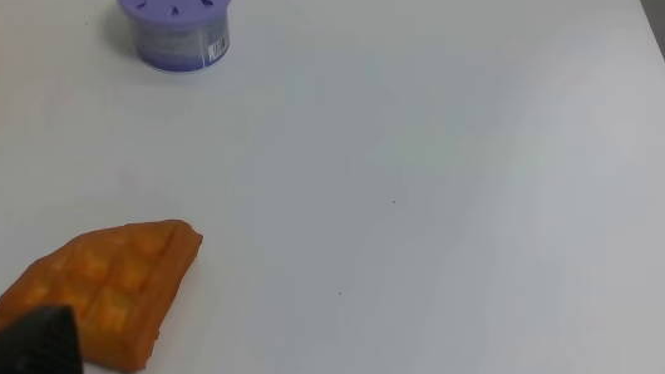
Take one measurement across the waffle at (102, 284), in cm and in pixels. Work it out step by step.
Physical size ~ 7.1 cm
Opposite edges: (42, 257), (164, 313)
Size in pixels = sqrt((164 - 42)**2 + (313 - 257)**2) = 134 px
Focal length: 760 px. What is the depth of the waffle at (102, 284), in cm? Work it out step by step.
Distance from the camera = focal length * physical size / size in pixels = 760 * 7.1 / 134 = 40.3 cm
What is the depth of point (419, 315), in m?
0.434
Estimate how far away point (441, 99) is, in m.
0.547
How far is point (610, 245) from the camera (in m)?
0.476
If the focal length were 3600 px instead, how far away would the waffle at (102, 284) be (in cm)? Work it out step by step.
Distance from the camera = focal length * physical size / size in pixels = 3600 * 7.1 / 134 = 190.7 cm
